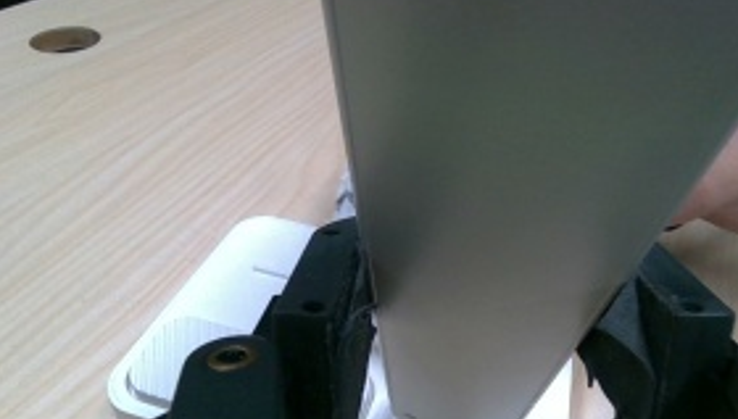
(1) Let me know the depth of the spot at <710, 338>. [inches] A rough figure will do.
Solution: 3 inches
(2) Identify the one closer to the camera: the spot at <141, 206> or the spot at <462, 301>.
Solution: the spot at <462, 301>
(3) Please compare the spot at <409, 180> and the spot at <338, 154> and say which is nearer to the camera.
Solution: the spot at <409, 180>
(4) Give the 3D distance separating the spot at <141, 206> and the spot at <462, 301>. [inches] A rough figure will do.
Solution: 11 inches
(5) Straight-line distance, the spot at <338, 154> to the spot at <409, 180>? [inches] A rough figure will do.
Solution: 12 inches
